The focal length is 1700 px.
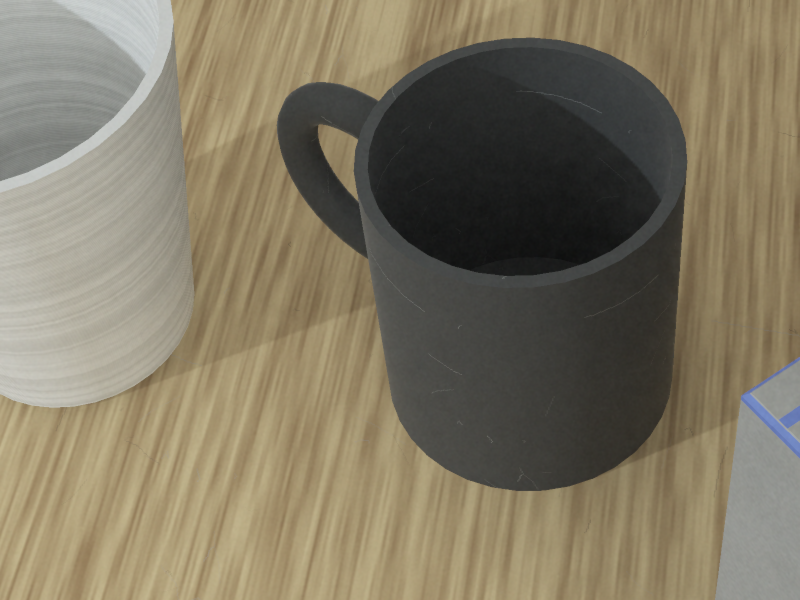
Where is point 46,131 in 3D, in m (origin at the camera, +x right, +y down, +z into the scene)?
(-0.091, -0.043, 0.436)

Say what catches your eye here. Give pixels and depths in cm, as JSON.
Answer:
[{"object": "mug", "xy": [511, 204], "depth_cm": 42.0}]

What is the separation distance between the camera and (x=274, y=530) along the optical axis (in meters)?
0.400

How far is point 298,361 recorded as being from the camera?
428 millimetres

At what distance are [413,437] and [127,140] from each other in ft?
0.345

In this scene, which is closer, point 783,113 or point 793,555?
point 793,555

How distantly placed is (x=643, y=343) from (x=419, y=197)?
2.63 inches

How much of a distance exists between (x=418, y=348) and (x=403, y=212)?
0.137 feet

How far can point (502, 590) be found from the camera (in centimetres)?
38.5

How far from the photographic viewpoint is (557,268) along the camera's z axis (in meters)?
0.433

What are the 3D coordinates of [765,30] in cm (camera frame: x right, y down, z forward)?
(10.4, -7.7, 48.3)

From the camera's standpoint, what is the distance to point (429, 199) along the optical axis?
1.330 feet

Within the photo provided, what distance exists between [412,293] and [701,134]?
0.464 feet

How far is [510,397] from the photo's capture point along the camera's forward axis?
0.368 metres

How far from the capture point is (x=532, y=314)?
1.127 ft

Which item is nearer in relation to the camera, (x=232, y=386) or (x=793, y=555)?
(x=793, y=555)

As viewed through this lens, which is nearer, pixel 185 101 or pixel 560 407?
pixel 560 407

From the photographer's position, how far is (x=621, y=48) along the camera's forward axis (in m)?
0.484
